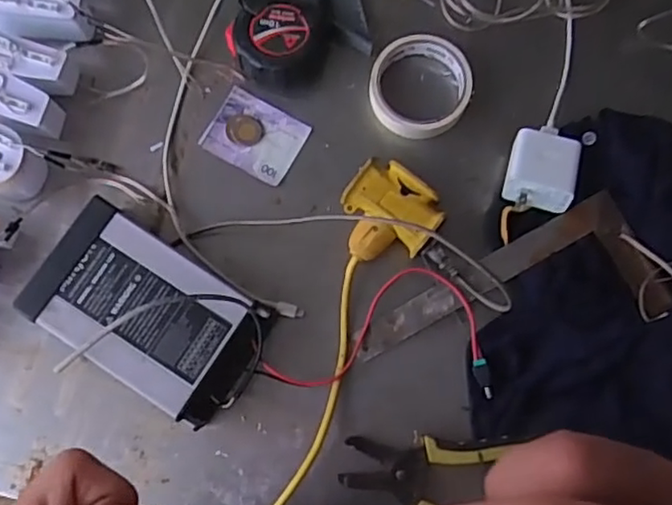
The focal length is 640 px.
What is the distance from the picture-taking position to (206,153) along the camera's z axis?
58.8cm

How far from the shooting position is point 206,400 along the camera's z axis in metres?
0.51

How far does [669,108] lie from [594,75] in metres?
0.08

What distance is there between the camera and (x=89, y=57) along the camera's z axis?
604mm

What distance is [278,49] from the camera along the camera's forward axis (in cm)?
57.3

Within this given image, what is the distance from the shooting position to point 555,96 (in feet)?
1.97

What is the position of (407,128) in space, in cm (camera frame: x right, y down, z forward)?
(6.5, -11.3, 58.4)

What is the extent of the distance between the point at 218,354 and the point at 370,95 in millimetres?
272

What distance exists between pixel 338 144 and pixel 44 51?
269 millimetres

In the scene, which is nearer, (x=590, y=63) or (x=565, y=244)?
(x=565, y=244)

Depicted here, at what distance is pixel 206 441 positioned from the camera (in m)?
0.54

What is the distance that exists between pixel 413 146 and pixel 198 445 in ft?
1.07

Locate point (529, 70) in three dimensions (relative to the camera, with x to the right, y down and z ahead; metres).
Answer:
(0.187, -0.176, 0.620)

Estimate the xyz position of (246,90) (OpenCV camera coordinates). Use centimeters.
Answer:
(-8.4, -15.2, 60.1)

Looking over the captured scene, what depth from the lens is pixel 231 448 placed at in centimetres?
53.6

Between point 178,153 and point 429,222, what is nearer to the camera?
point 429,222

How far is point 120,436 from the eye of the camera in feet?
1.76

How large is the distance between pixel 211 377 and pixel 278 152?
0.21 m

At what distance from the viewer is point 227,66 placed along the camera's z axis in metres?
0.60

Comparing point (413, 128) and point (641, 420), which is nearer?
point (641, 420)

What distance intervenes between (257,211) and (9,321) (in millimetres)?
234
